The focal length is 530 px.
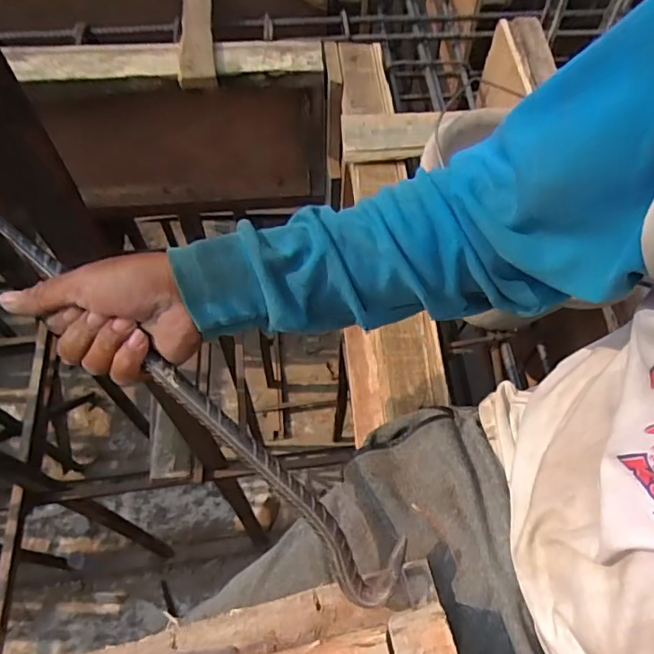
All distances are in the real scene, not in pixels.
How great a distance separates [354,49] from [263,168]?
0.26 meters

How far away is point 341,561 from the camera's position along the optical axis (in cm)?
35.0

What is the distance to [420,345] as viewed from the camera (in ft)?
2.05

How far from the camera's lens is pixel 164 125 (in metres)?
0.93

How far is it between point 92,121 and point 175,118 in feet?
0.44

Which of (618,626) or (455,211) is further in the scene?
(455,211)

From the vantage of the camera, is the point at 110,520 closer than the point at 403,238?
No

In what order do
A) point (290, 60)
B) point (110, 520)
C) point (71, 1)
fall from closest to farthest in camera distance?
point (290, 60), point (71, 1), point (110, 520)

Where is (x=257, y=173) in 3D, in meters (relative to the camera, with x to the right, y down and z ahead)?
(-0.129, -0.288, 1.035)

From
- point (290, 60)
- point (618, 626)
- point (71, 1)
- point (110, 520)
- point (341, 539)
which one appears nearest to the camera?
point (618, 626)

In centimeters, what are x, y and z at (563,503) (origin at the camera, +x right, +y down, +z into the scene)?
(15.6, 11.7, 33.7)

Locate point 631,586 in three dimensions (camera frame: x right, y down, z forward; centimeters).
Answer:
(16.9, 14.4, 27.7)

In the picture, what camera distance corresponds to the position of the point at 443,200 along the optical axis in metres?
0.37

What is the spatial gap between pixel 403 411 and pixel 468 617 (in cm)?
23.5

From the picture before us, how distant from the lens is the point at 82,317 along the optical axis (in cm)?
36.2

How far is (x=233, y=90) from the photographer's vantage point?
0.88 meters

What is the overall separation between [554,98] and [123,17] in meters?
1.02

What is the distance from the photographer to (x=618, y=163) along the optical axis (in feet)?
0.89

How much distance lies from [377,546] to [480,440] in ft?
0.41

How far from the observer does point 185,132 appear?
37.28 inches

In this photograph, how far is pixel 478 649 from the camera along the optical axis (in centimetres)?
36.7

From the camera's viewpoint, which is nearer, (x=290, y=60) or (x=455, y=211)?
(x=455, y=211)

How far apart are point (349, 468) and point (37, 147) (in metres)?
0.63
